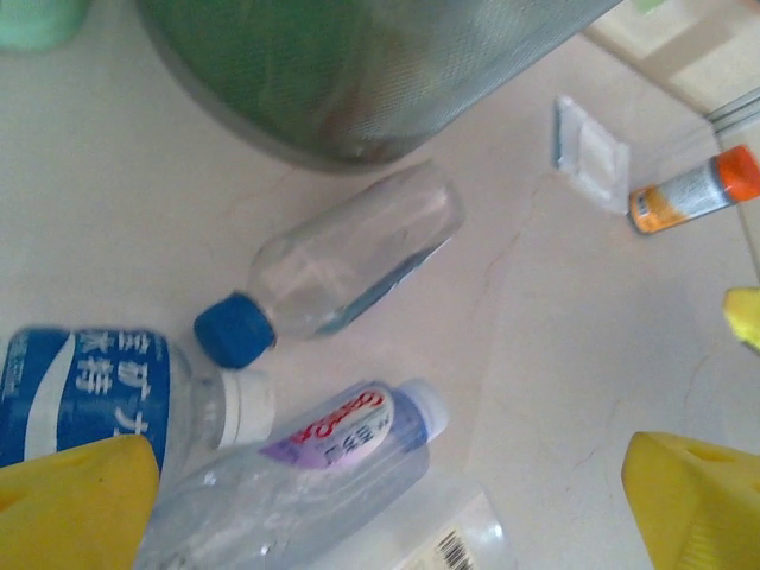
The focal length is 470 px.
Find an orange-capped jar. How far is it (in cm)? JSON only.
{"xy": [691, 194], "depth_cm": 44.7}
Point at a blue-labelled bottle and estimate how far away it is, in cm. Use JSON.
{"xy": [113, 398], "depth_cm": 14.5}
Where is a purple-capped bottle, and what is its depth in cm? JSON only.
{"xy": [303, 468], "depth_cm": 18.4}
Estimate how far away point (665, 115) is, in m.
0.641
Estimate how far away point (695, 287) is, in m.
0.539
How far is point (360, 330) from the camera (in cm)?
27.6
